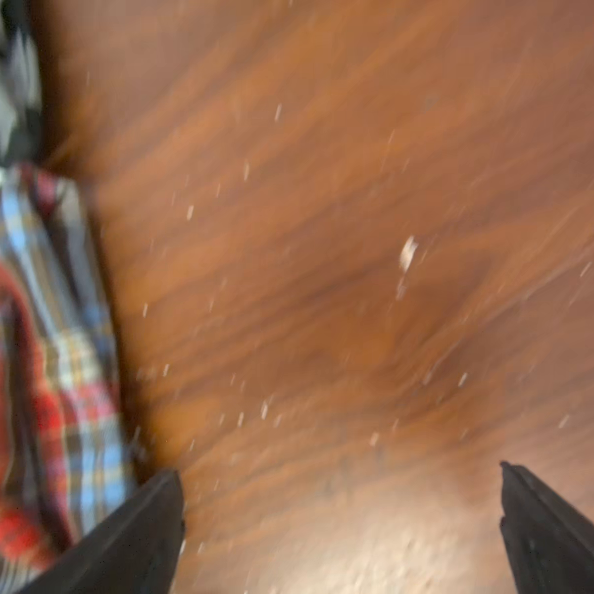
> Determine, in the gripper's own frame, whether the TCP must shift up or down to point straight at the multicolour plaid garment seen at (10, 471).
down
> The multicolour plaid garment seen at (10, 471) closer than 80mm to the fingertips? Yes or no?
no
